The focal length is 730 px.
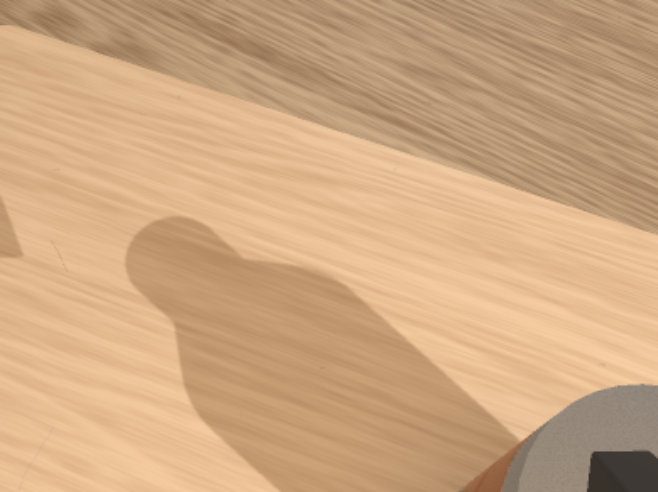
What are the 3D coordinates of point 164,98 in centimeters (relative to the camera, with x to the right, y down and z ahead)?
(-6.9, -6.2, 30.6)

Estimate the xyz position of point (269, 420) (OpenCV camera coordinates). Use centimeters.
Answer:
(-2.0, 5.8, 24.4)

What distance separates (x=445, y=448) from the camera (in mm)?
244

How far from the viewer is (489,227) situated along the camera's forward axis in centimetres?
28.7

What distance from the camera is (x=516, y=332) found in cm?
26.7

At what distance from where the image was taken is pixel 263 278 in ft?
0.884

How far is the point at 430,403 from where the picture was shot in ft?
0.825

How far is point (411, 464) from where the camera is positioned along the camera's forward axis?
0.791 ft

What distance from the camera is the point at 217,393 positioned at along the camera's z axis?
247 millimetres

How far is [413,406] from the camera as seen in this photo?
0.250m

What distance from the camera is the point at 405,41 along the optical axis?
1.084 ft
